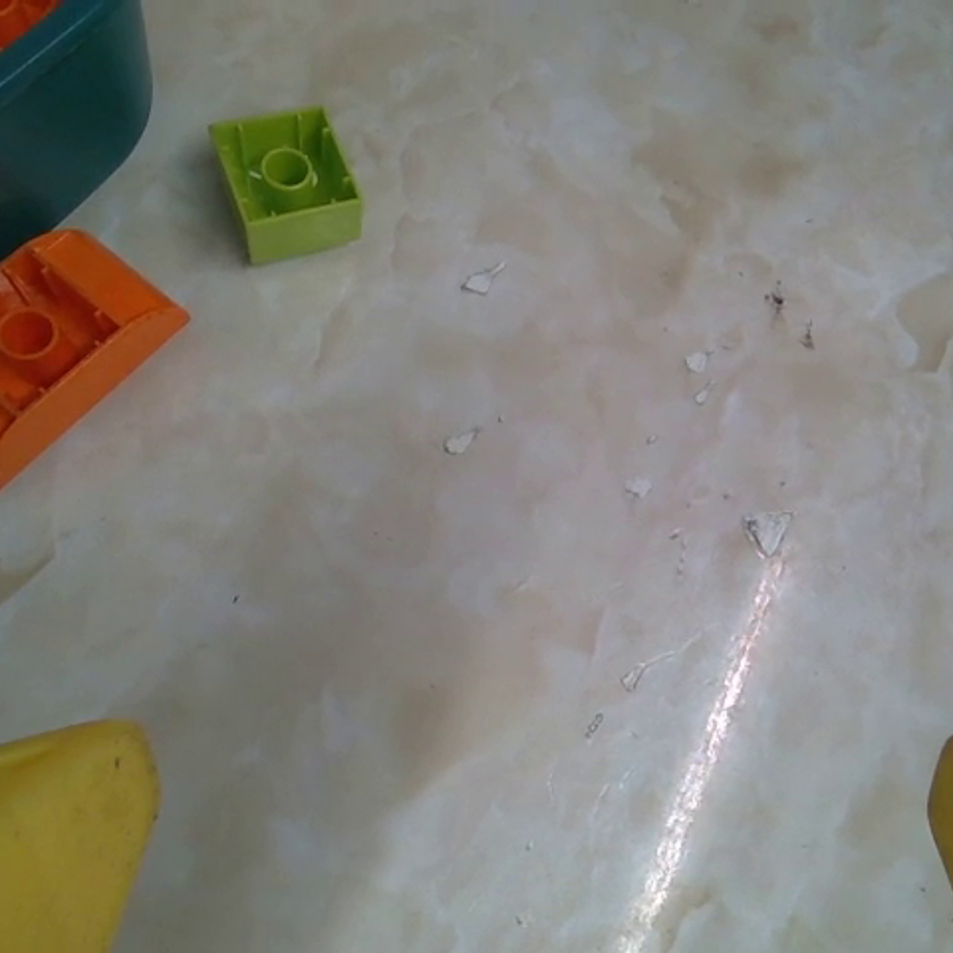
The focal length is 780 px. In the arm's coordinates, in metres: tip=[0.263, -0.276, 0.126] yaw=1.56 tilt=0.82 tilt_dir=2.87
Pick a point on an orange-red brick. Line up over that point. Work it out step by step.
Orange-red brick: at (36, 348)
Where the gripper would land: (426, 759)
Error right in the picture ≈ -0.099 m
Error up in the picture ≈ 0.090 m
Picture right, in the arm's axes = (cos(yaw), sin(yaw)) = (cos(1.56), sin(1.56)) = (0.011, 1.000)
Picture up, in the arm's axes = (-sin(yaw), cos(yaw)) = (-1.000, 0.011)
Move = error right × picture right + error up × picture up = -0.099 × (0.011, 1.000) + 0.090 × (-1.000, 0.011) = (-0.091, -0.098) m
Goal = tip + move = (0.263, -0.276) + (-0.091, -0.098) = (0.172, -0.374) m
Distance to move = √((-0.091)² + (-0.098)²) = 0.134 m
Lined up to begin with (within 0.02 m)? 0.134 ≥ 0.02, so no
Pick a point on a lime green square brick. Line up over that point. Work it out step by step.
Lime green square brick: at (286, 183)
Where the gripper would land: (426, 759)
Error right in the picture ≈ -0.050 m
Error up in the picture ≈ 0.150 m
Picture right, in the arm's axes = (cos(yaw), sin(yaw)) = (cos(1.56), sin(1.56)) = (0.011, 1.000)
Picture up, in the arm's axes = (-sin(yaw), cos(yaw)) = (-1.000, 0.011)
Move = error right × picture right + error up × picture up = -0.050 × (0.011, 1.000) + 0.150 × (-1.000, 0.011) = (-0.151, -0.048) m
Goal = tip + move = (0.263, -0.276) + (-0.151, -0.048) = (0.112, -0.324) m
Distance to move = √((-0.151)² + (-0.048)²) = 0.158 m
Lined up to begin with (within 0.02 m)? 0.158 ≥ 0.02, so no
